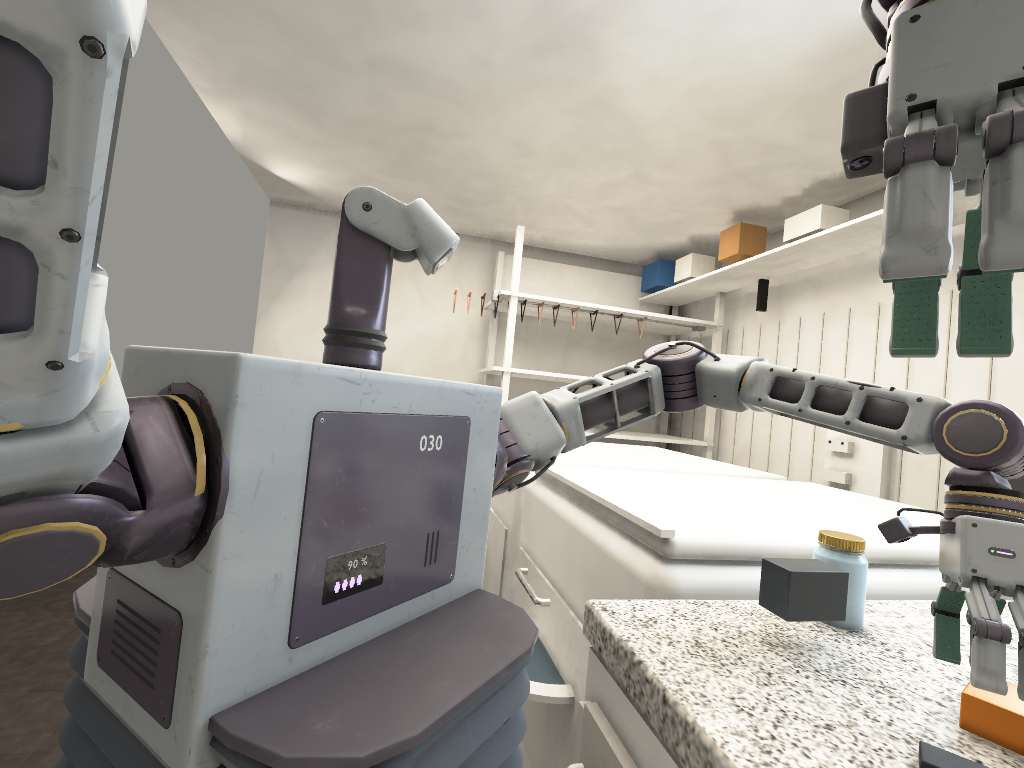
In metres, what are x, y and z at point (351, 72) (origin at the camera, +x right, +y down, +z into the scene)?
(-0.710, -1.378, 2.157)

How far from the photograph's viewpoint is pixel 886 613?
86.4 centimetres

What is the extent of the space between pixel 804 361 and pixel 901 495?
3.196 feet

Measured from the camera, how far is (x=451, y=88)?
2.200 meters

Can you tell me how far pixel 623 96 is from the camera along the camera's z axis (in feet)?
7.014

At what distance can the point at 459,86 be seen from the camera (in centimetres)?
218.0

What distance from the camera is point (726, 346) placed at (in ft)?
12.683

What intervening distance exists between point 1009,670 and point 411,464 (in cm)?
89.1

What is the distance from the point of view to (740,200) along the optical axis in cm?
303.4

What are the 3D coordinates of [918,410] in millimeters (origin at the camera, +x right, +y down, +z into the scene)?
(448, 29, 537)

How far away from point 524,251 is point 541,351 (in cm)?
91.0

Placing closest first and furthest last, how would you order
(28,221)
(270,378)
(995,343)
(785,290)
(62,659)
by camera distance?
1. (28,221)
2. (995,343)
3. (270,378)
4. (62,659)
5. (785,290)

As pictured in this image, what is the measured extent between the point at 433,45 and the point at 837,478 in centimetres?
290.7

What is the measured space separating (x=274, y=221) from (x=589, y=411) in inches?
153.86

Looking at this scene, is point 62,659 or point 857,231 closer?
point 62,659

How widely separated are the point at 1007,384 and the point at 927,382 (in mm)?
321

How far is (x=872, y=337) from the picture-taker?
8.789ft

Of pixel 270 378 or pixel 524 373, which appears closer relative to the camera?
pixel 270 378

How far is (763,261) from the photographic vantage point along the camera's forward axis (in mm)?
2984

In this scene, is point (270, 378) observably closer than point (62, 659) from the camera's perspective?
Yes

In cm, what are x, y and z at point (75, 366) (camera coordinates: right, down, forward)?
(-19.2, -0.8, 21.5)

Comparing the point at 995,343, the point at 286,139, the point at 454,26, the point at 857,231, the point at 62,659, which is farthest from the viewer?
the point at 286,139

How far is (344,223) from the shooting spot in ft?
1.654
